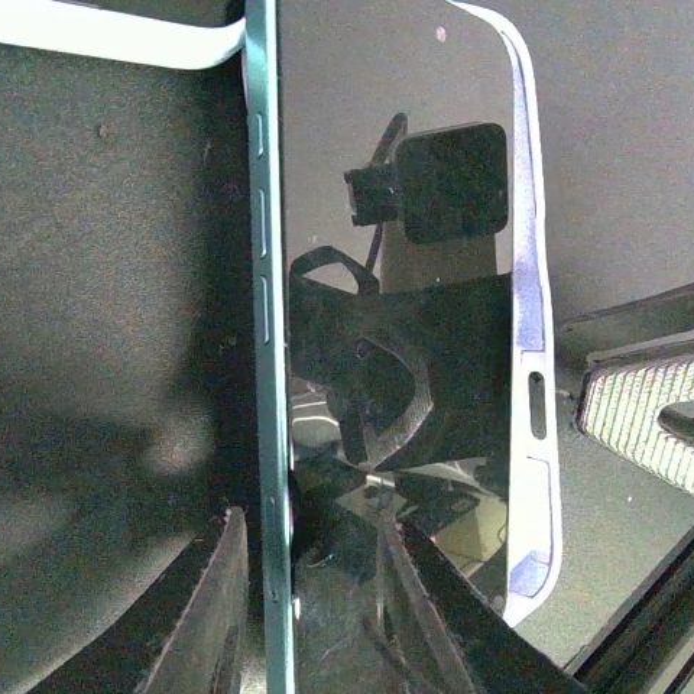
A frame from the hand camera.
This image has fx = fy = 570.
How far should I advance the hand so its fingertips are level with the phone (millimeters)? 32
Tell me if the tool tip is pointed at the phone with no more than 20 millimetres of miss. no
